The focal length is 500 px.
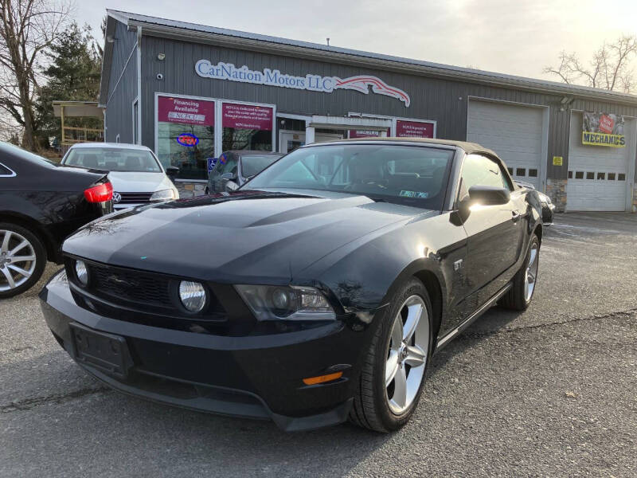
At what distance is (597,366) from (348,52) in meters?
12.7

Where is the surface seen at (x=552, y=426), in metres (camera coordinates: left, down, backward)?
(-1.14, 0.92, -2.46)

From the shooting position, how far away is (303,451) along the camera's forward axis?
2.19m

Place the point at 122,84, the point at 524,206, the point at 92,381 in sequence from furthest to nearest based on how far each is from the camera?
the point at 122,84 → the point at 524,206 → the point at 92,381

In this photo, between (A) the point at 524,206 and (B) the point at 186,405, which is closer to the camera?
(B) the point at 186,405

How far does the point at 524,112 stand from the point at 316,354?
59.1 ft

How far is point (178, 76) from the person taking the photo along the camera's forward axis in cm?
1201

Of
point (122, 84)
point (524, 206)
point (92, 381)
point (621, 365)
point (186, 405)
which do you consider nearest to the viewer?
point (186, 405)

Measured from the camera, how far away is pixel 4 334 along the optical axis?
3.56 meters

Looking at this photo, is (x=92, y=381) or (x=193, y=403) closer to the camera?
(x=193, y=403)

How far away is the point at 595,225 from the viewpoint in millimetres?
14086

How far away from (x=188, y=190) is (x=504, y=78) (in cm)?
1077

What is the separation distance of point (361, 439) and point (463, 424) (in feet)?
1.78

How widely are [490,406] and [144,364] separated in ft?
5.82

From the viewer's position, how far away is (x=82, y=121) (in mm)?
39531

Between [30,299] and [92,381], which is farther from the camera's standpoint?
[30,299]

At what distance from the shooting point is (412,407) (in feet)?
8.03

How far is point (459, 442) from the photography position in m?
2.29

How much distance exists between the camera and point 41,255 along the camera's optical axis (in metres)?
4.52

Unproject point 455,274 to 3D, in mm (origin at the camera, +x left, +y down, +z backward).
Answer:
(-749, 193, -2750)

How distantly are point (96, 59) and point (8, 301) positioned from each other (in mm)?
43419

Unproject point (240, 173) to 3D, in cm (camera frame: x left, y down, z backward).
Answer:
(139, -116, -891)

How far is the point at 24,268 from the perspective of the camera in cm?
452
